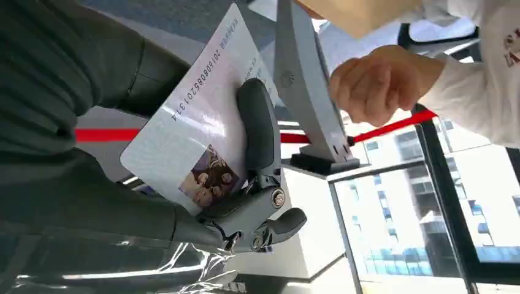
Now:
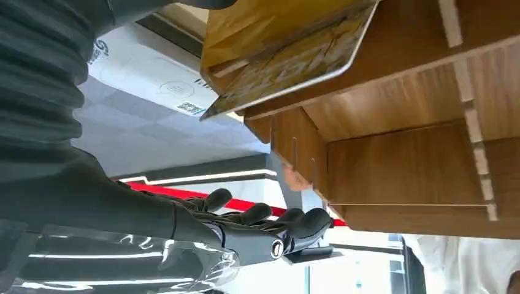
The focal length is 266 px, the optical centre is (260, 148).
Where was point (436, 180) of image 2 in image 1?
out of view
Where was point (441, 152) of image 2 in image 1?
out of view
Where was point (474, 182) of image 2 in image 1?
out of view
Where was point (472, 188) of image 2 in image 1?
out of view
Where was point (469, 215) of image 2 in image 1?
out of view
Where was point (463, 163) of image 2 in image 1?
out of view
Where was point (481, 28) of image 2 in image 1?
out of view
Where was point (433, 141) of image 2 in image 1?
out of view
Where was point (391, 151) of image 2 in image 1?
out of view
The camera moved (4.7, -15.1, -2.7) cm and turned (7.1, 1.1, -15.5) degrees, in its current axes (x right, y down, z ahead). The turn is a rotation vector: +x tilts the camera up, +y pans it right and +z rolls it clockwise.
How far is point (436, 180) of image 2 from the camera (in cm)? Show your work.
Match in image 1: out of view, so can't triangulate
Depth by eye ~ 16.2 cm
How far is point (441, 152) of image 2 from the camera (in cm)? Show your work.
Match in image 1: out of view, so can't triangulate
Depth by eye ~ 16.5 cm
